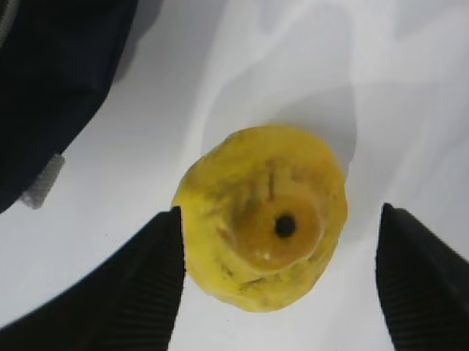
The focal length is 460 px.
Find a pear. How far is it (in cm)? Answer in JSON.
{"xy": [262, 217], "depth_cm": 14.3}
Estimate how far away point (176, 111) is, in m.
0.221
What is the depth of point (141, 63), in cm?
21.9
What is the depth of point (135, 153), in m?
0.226
